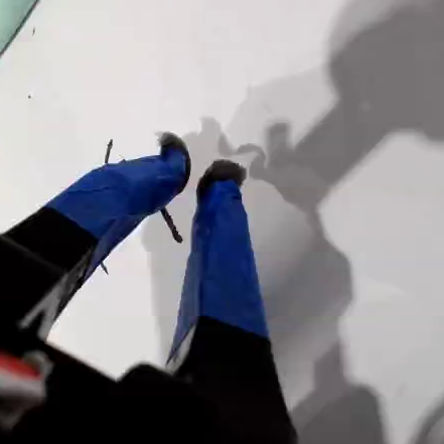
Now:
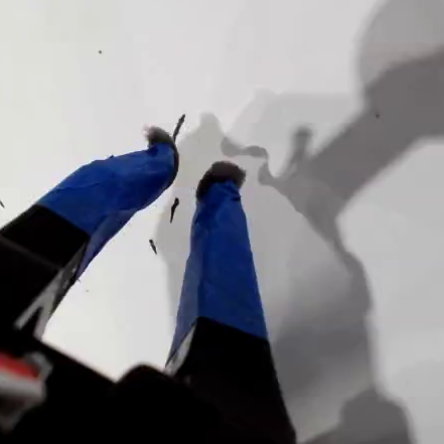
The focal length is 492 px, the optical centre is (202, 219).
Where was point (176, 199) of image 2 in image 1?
hidden
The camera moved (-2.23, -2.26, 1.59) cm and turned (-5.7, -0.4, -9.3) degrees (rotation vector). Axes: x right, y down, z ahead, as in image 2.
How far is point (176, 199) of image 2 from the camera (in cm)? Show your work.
Match in image 1: hidden, so can't triangulate
Depth ~ 19.6 cm
